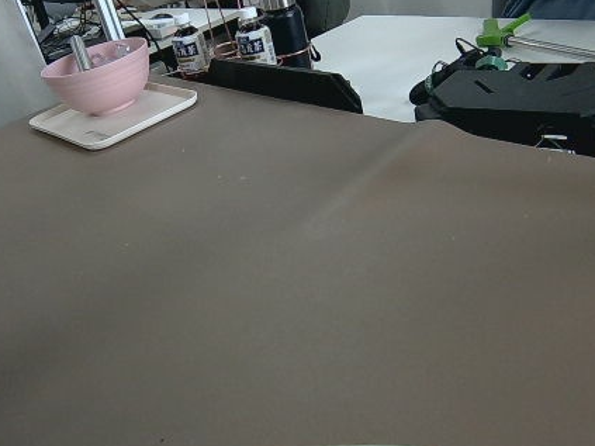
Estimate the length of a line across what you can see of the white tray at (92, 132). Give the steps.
Actual span ≈ 26.6 cm
Opposite edges: (50, 134), (196, 97)
Span in pixels = √((196 - 50)² + (134 - 97)²) = 151 px
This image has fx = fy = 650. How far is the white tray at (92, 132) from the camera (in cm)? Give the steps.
Distance = focal length × actual span / span in pixels = 650 × 26.6 / 151 = 114.5 cm
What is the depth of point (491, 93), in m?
0.799
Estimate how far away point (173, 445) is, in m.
0.455
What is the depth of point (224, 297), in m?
0.595
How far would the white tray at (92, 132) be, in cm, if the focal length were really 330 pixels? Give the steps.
Distance = focal length × actual span / span in pixels = 330 × 26.6 / 151 = 58.1 cm
